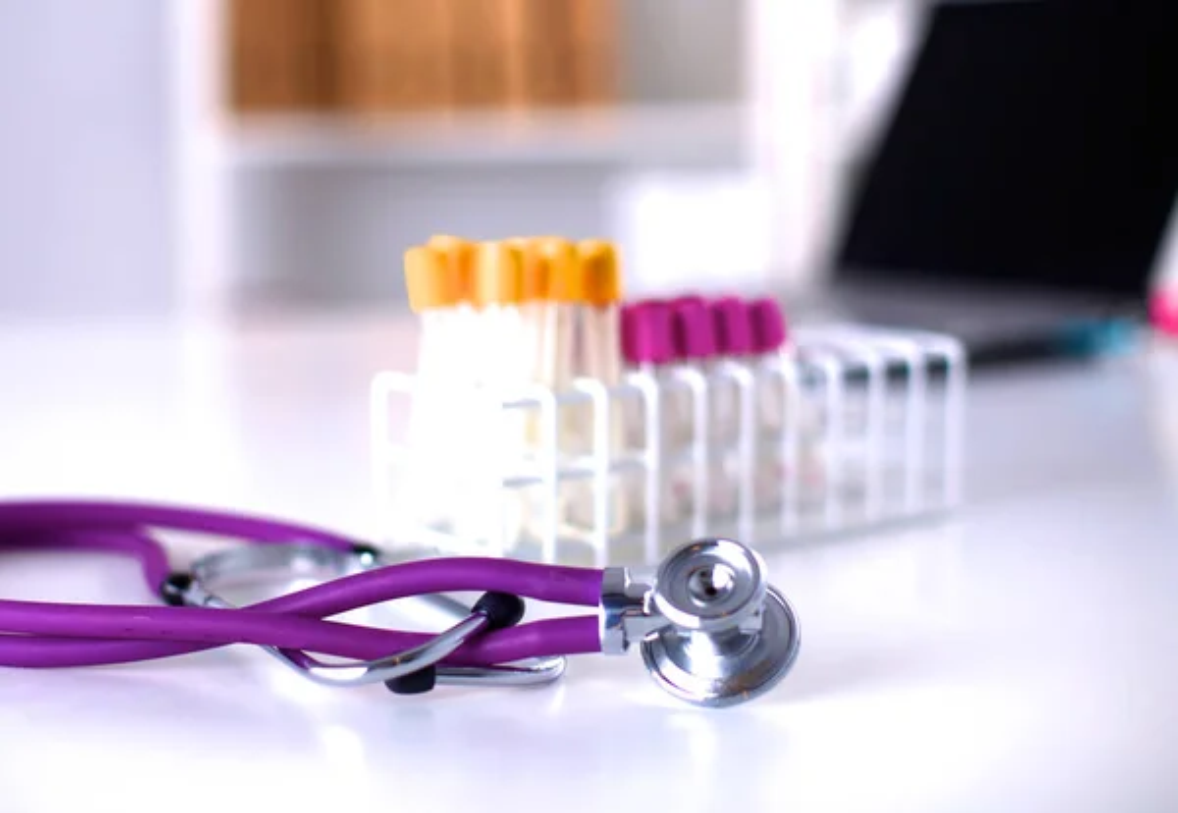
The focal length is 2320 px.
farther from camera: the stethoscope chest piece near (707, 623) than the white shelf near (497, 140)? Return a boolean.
false
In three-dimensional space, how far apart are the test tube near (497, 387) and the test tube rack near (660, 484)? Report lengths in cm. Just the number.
7.6
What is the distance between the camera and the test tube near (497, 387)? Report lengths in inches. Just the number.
33.5
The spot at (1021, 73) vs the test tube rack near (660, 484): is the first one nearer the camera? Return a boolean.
false
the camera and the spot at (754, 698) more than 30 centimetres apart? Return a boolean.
true
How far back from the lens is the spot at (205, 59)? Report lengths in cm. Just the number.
299.7
